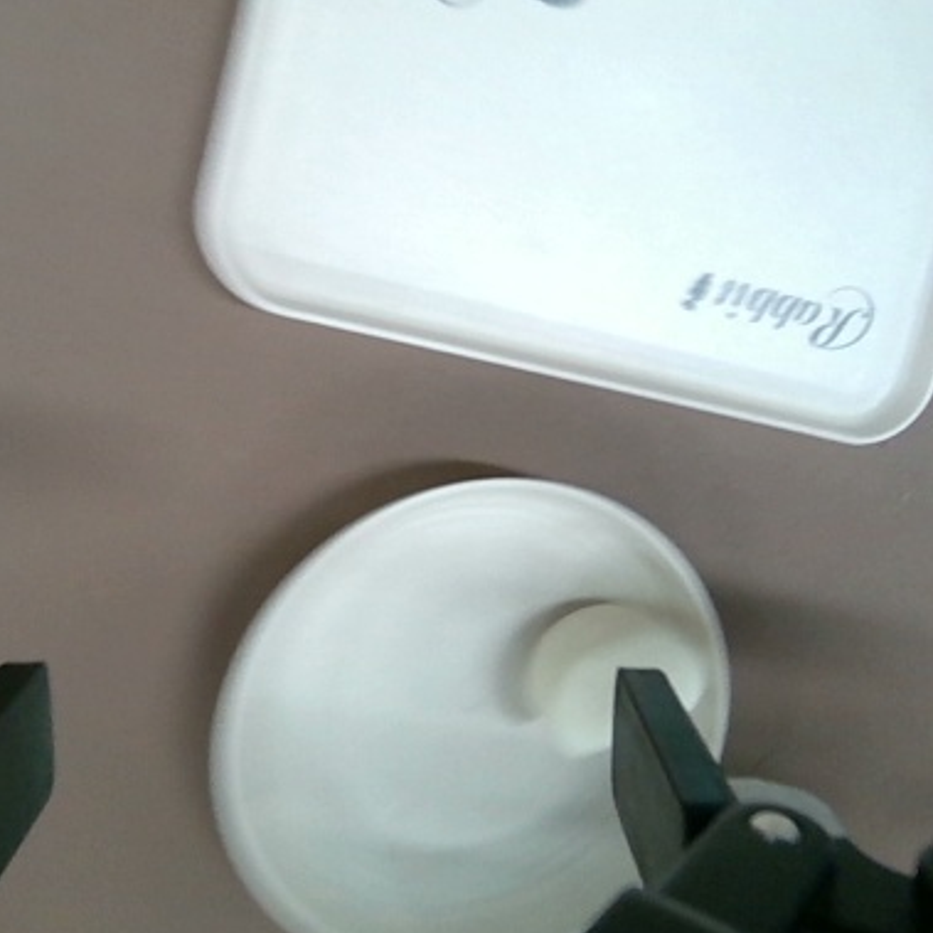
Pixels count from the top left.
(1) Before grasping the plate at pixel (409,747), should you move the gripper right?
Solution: Yes.
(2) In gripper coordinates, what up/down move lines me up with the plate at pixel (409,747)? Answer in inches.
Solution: 4.1 inches down.
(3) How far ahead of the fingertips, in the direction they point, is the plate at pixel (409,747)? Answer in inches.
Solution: ~7.7 inches.
